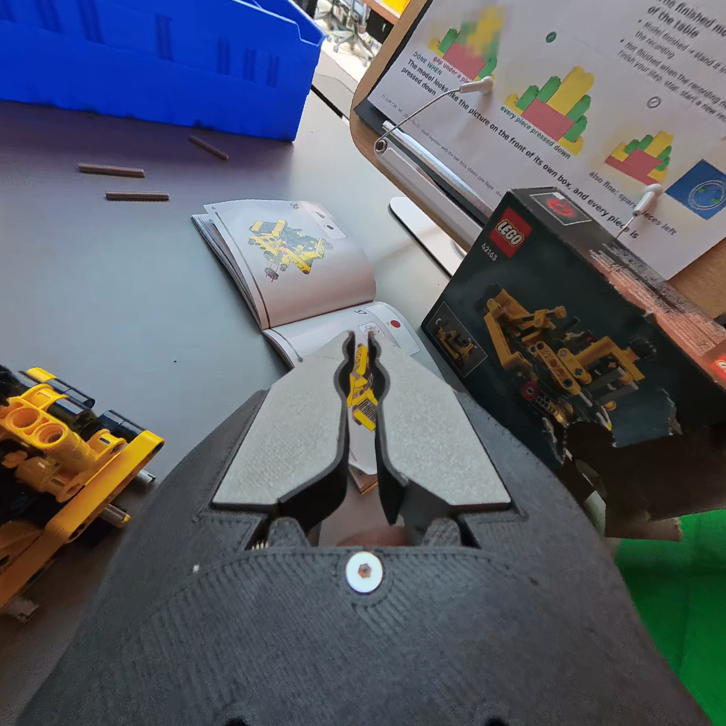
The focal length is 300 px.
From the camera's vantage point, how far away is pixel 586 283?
0.483 feet

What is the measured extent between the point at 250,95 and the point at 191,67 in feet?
0.178

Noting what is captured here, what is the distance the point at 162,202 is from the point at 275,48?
0.191 metres

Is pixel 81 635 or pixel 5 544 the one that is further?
pixel 5 544

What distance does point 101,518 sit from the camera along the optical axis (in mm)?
114

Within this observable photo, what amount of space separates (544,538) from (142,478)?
0.149m

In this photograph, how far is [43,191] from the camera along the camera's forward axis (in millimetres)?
202

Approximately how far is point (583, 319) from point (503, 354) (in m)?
0.053

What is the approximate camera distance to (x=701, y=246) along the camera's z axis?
0.639 ft

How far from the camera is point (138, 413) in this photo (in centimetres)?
14.9

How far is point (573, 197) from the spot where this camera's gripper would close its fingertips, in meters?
0.200

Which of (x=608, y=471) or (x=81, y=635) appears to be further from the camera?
(x=608, y=471)

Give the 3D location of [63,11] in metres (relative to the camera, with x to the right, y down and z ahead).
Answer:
(-0.212, -0.249, 0.216)

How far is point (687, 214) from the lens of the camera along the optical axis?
0.197m

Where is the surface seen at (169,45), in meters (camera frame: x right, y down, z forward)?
(-0.161, -0.264, 0.254)

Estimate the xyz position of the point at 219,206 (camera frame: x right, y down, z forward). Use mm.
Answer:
(-109, -119, 232)

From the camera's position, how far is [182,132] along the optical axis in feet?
0.977

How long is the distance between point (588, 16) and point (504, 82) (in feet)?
0.186

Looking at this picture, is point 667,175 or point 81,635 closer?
point 81,635

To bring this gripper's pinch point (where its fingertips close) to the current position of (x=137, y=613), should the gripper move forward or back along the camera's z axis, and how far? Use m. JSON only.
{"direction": "back", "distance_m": 0.105}

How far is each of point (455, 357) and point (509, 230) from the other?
9.8 centimetres

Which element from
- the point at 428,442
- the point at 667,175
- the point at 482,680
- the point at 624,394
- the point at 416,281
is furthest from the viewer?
the point at 416,281

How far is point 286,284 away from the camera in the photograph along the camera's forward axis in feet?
0.688

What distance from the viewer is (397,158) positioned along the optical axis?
25.6cm

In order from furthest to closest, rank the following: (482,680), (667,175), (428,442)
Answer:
(667,175), (428,442), (482,680)

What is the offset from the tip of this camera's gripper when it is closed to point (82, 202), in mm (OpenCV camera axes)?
(-191, -95, 55)

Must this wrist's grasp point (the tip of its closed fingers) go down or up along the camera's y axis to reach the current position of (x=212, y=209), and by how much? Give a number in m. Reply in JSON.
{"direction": "up", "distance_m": 0.100}
